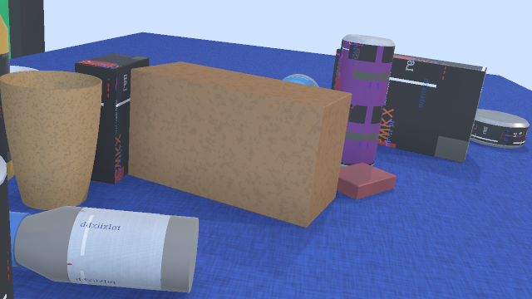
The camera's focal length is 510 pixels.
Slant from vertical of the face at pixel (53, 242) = 30°
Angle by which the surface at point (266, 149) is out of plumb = 0°
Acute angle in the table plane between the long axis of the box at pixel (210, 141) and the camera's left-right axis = 25°
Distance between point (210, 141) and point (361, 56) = 7.2 in
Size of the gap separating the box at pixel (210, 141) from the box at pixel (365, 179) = 0.5 in
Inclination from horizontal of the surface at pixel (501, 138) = 90°
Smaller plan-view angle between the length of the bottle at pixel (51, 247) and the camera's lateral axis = 1°
